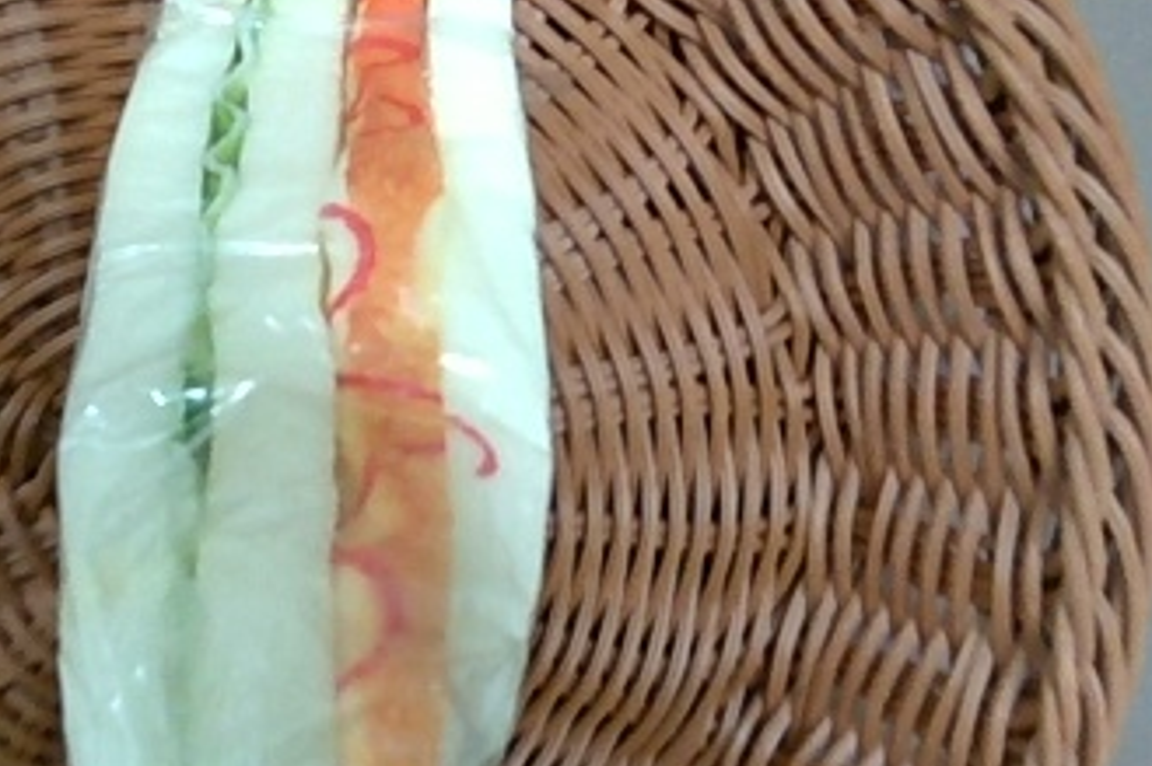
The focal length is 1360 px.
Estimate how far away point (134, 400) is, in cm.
13.7
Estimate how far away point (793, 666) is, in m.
0.236
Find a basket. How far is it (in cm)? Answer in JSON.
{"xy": [810, 110], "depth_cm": 21.2}
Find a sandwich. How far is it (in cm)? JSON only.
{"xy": [309, 494], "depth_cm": 13.1}
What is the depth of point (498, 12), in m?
0.160
